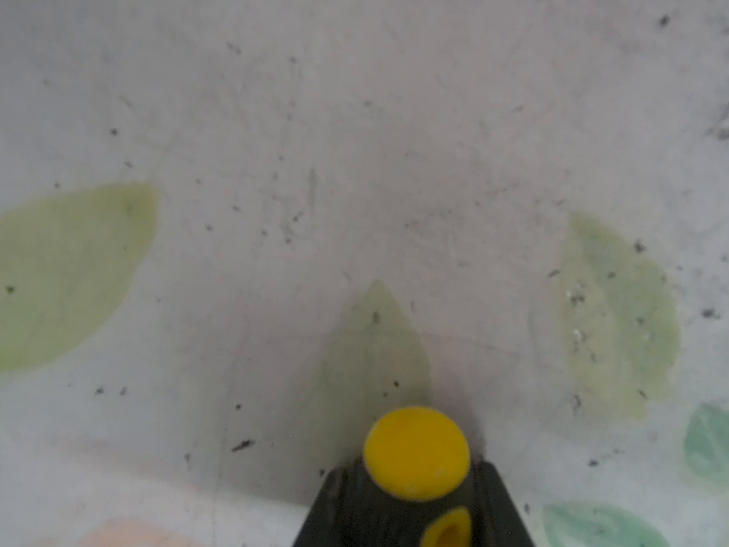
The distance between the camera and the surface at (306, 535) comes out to seventy-nine millimetres.
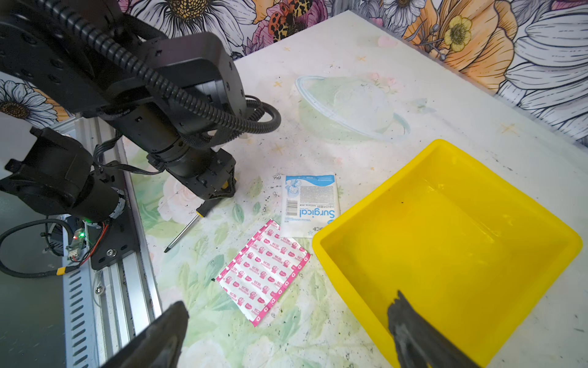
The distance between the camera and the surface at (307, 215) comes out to three hundred thirty millimetres.
